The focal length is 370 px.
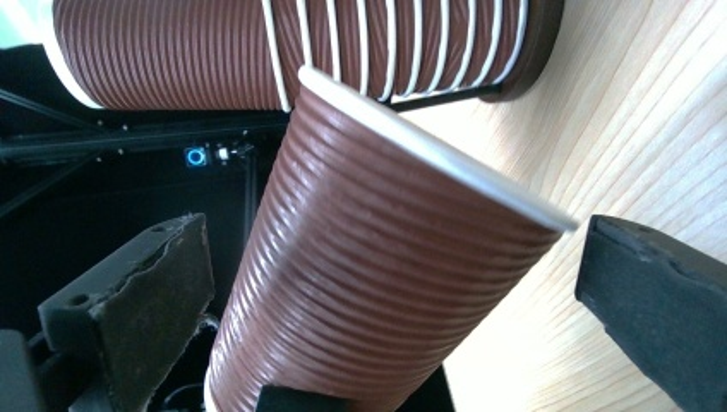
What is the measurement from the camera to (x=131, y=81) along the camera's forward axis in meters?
0.189

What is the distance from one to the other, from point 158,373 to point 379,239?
0.050 meters

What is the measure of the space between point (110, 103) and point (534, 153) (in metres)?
0.243

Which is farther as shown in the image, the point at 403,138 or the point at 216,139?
the point at 216,139

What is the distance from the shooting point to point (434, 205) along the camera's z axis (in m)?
0.075

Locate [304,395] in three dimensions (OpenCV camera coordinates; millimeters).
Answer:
(-15, 50, 97)

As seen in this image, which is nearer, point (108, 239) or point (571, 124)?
point (571, 124)

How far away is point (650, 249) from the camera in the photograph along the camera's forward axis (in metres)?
0.070

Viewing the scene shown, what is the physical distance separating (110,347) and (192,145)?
152.6 cm

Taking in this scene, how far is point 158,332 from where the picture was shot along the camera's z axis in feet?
0.229

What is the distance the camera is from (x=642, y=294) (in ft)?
0.234

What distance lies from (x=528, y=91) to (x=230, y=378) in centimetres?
21.3

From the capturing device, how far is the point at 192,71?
0.613 feet

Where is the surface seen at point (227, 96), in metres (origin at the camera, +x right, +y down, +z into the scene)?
(-0.073, -0.059, 0.202)

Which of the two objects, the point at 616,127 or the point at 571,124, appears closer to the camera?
the point at 616,127

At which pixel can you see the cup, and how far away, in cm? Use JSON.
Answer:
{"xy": [369, 275], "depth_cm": 8.3}

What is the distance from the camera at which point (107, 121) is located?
1399 millimetres

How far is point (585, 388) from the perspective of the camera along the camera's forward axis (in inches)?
7.86
